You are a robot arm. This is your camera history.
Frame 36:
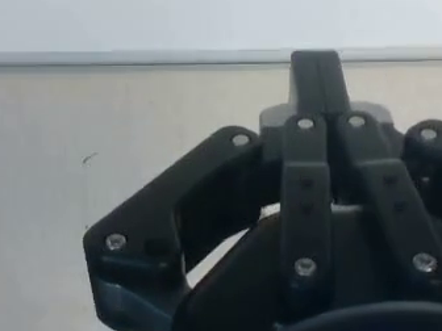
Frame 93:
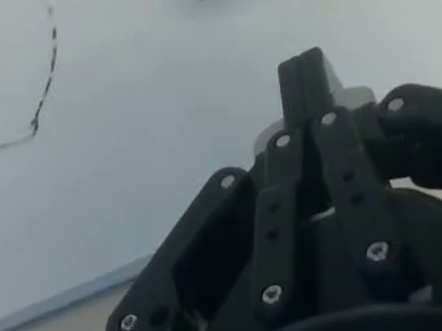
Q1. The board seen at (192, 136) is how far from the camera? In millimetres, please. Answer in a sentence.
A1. Measured from the camera, the board seen at (192, 136) is 393 mm away.

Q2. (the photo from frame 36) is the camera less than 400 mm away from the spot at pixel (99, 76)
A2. no

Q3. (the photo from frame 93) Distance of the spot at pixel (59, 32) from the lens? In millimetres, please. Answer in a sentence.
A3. The image puts the spot at pixel (59, 32) at a depth of 363 mm.

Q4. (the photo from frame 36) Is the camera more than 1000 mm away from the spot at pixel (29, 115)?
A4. no

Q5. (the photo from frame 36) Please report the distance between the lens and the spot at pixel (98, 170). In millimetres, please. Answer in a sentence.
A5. The depth of the spot at pixel (98, 170) is 635 mm.

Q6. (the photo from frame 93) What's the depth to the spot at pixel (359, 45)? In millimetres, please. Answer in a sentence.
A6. From the lens, the spot at pixel (359, 45) is about 374 mm away.

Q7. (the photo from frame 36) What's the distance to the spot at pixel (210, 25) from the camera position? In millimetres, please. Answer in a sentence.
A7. Along the camera's viewing axis, the spot at pixel (210, 25) is 554 mm out.

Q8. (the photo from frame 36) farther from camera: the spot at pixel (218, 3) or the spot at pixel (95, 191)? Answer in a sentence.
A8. Between the spot at pixel (95, 191) and the spot at pixel (218, 3), the one that lies farther from the camera is the spot at pixel (95, 191).

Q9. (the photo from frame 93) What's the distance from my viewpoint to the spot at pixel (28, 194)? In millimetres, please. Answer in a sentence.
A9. Looking through the camera, the spot at pixel (28, 194) is about 406 mm away.

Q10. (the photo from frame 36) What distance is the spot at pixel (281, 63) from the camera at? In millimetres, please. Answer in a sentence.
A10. The range from the camera to the spot at pixel (281, 63) is 574 mm.

